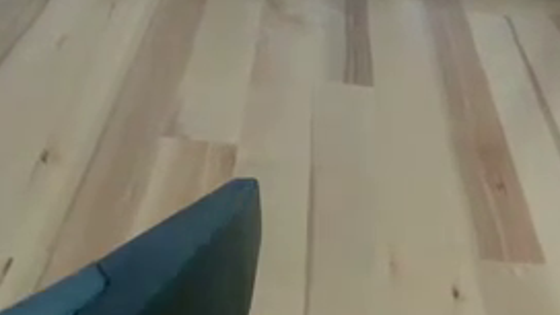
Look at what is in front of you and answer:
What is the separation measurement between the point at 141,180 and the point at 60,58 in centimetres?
12.9

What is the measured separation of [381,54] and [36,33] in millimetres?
245

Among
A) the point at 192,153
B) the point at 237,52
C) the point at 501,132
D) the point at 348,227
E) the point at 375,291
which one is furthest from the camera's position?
the point at 237,52

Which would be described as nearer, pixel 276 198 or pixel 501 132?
pixel 276 198

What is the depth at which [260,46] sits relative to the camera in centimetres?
49.6

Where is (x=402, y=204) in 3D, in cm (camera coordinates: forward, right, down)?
(38.3, 7.1, 2.7)

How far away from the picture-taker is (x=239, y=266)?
0.095 metres

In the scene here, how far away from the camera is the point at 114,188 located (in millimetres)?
375

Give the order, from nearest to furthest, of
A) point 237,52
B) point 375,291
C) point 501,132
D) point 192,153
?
point 375,291
point 192,153
point 501,132
point 237,52

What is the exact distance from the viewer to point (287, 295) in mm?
330

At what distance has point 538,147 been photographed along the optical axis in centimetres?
43.6

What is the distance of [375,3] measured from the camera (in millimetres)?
568

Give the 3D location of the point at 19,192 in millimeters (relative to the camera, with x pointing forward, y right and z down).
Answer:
(367, -131, 17)

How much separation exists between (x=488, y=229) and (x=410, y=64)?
0.556 feet

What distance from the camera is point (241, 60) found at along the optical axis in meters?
0.478

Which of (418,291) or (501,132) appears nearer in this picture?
(418,291)

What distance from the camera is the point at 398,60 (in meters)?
0.501

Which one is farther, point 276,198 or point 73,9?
point 73,9

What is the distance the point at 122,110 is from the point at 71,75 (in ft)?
0.159

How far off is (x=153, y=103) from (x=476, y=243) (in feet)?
0.704

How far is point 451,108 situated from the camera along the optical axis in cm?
46.2

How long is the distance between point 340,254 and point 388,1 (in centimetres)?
29.7

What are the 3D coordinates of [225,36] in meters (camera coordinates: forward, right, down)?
(0.504, -0.039, -0.091)
